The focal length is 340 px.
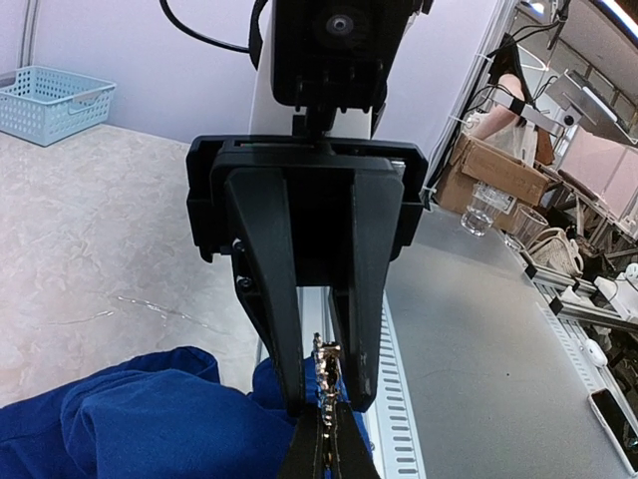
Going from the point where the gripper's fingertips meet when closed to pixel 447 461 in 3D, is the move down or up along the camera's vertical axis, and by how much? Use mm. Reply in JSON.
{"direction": "down", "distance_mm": 149}

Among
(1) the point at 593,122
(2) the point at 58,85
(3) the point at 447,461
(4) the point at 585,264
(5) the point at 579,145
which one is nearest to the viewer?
(3) the point at 447,461

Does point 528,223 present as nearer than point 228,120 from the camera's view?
No

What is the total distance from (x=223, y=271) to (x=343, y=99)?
1.028 ft

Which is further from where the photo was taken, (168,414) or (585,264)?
(585,264)

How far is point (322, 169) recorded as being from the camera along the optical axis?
0.122m

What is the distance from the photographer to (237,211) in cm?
11.1

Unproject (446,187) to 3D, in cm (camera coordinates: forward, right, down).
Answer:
(76.4, 29.3, -11.5)

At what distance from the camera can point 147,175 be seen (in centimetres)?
49.8

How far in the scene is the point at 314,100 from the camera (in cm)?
10.3

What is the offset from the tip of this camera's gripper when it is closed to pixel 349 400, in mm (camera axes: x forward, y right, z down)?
(2, 9, -5)

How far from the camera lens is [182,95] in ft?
2.136

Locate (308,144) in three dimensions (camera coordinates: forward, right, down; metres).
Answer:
(0.138, -0.004, -0.037)

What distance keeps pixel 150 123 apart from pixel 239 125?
0.678ft

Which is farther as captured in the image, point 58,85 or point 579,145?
point 579,145

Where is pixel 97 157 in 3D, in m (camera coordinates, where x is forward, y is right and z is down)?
(0.494, -0.370, -0.133)

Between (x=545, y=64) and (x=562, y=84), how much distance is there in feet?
16.992

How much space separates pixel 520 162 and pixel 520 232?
0.192 meters

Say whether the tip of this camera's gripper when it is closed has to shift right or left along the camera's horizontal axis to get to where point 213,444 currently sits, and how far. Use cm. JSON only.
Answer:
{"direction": "left", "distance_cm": 3.2}

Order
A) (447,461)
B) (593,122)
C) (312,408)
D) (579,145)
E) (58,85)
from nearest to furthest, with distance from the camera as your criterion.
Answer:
(312,408) → (447,461) → (593,122) → (58,85) → (579,145)

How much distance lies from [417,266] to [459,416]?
0.852ft

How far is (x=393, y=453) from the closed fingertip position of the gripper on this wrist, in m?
0.030

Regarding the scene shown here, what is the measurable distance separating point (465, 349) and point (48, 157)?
2.245 ft

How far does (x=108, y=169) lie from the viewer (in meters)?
0.475

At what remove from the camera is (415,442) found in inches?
10.54

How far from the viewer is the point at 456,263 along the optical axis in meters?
0.579

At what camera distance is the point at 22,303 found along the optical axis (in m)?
0.241
